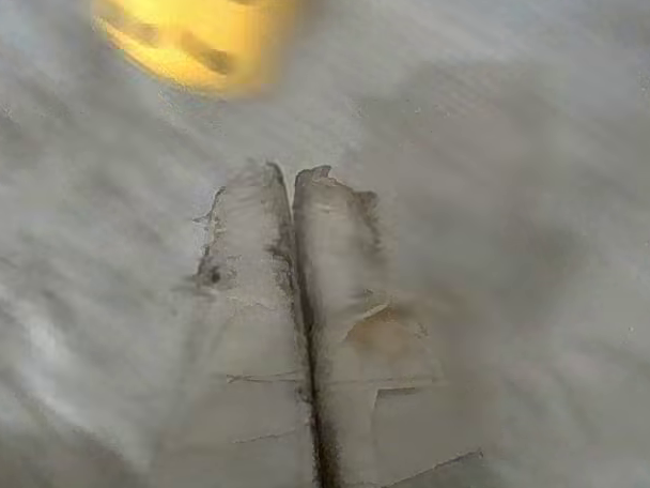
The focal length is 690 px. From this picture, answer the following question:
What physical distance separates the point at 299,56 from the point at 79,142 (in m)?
0.105

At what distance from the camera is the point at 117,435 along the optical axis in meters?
0.394

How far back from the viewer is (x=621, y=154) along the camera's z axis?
256 millimetres

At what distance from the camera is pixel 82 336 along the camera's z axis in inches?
13.83

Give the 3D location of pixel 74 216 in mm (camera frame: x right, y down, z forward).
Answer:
(-117, -13, 307)

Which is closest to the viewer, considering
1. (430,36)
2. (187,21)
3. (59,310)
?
(187,21)

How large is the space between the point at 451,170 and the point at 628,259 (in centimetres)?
7.6

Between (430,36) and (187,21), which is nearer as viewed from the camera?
(187,21)

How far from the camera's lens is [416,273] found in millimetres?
298

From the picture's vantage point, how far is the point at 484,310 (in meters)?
0.303

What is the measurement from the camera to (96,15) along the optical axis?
0.251 meters

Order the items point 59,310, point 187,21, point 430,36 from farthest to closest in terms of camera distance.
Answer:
point 59,310 → point 430,36 → point 187,21

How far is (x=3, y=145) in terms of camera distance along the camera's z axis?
29.0 cm

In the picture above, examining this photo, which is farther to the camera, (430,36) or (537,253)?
(537,253)

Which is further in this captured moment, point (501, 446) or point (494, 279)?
point (501, 446)

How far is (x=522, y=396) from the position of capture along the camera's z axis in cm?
32.7

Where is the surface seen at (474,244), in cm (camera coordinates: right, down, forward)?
(5.8, 0.0, 28.5)

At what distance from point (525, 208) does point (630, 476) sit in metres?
0.156

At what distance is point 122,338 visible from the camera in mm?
347

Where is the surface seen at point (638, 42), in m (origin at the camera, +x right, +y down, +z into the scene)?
(0.099, -0.065, 0.234)

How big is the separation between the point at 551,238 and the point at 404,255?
0.056 meters

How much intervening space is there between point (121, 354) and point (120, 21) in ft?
0.669

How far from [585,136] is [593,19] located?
41 millimetres
